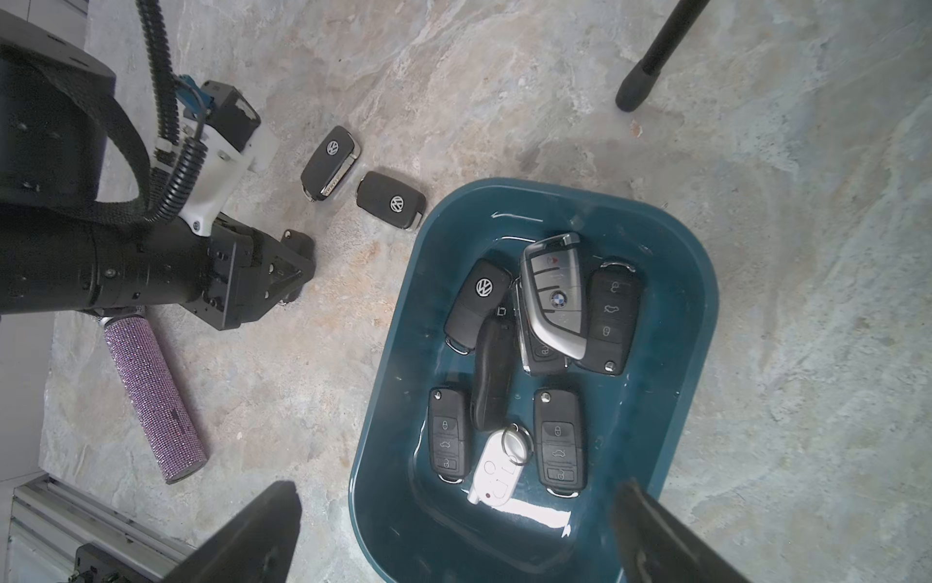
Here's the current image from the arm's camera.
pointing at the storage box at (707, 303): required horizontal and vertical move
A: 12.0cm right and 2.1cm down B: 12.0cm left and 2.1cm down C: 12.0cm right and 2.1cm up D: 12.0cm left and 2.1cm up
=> C
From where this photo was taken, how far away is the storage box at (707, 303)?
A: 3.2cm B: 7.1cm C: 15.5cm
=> C
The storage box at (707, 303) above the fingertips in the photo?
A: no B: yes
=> B
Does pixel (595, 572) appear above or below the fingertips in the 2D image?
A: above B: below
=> B
